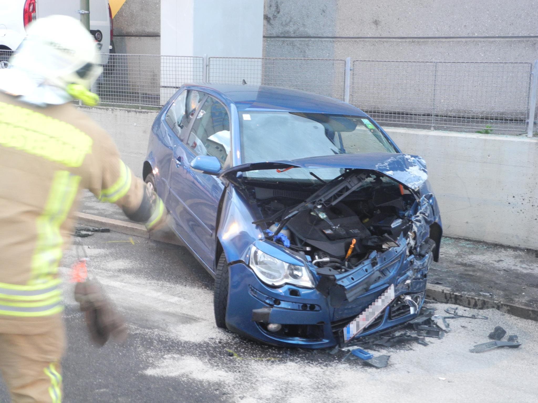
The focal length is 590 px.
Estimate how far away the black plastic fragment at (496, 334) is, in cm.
445.7
